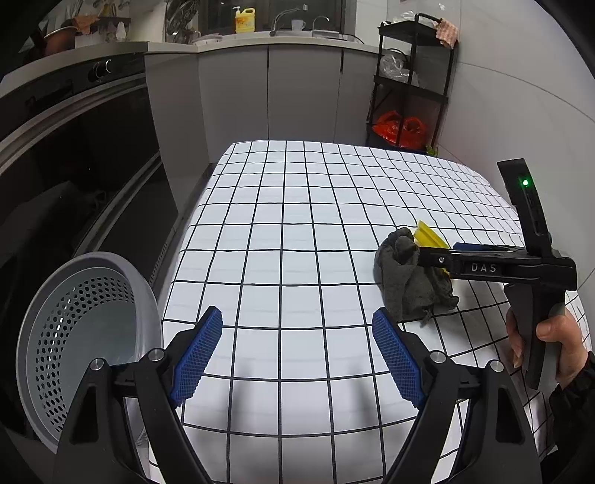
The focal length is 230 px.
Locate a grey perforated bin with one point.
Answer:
[86, 335]

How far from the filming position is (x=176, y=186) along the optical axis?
0.813 meters

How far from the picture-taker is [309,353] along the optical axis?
177 mm

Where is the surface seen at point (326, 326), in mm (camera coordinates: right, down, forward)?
(26, 69, 196)

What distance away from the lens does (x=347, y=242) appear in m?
0.271

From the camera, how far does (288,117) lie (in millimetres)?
1044

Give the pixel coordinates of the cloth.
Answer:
[409, 279]

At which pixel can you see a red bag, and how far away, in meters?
(400,129), 0.744 meters

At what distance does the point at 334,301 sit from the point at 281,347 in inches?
2.72

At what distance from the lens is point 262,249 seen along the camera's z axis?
258 millimetres

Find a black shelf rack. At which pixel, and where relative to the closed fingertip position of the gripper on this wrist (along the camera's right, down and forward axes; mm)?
[413,82], offset (443, -672, 485)

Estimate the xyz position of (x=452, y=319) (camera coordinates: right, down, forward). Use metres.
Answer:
(0.165, 0.075, 0.194)

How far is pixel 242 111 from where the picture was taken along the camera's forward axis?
1.004m

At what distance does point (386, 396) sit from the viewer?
148 mm

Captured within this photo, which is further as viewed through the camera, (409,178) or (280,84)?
(280,84)

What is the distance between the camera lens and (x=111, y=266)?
0.211 meters

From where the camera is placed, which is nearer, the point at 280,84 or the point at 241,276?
the point at 241,276

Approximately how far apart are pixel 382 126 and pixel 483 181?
574 millimetres

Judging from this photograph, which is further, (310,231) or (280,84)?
(280,84)

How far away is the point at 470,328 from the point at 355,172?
0.324 metres

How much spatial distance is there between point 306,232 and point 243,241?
78 millimetres
